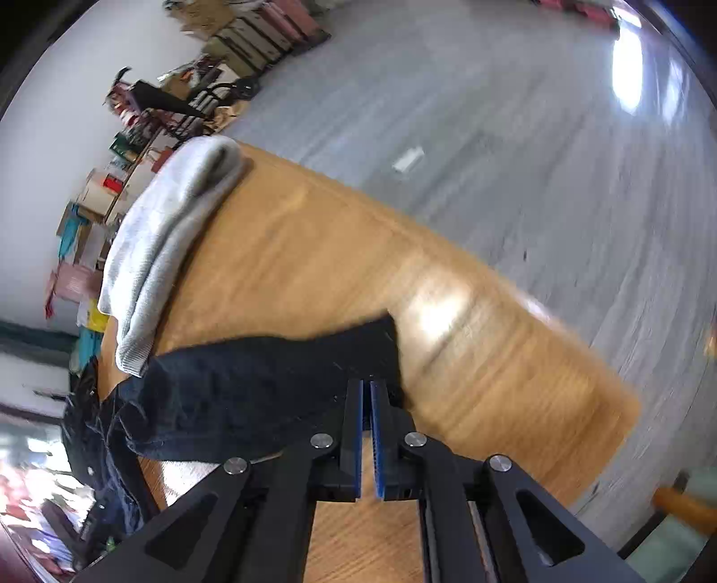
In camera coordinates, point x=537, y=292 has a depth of 460 mm.
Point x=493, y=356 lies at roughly 130 mm from the camera.
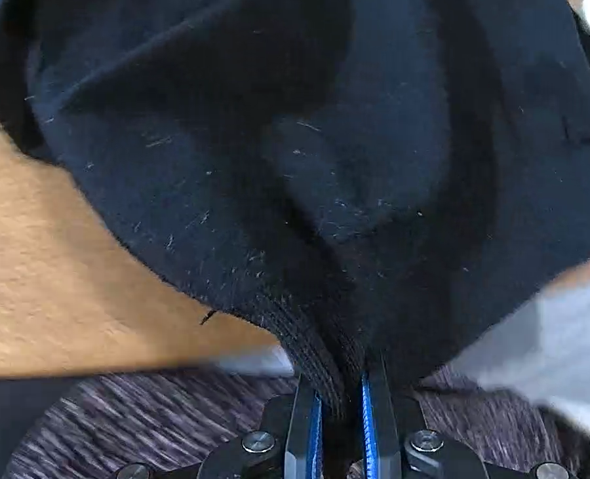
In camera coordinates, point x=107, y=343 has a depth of 139 mm.
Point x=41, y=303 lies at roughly 137 mm from the camera.
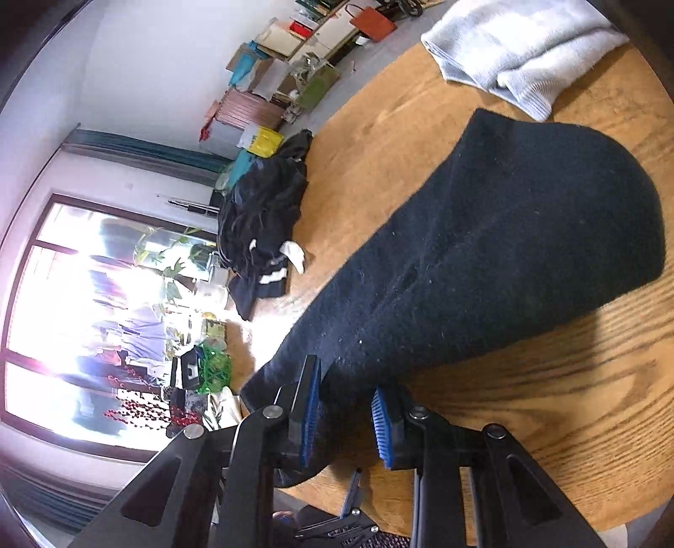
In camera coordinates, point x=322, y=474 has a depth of 279 mm.
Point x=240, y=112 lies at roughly 1822 mm from the camera.
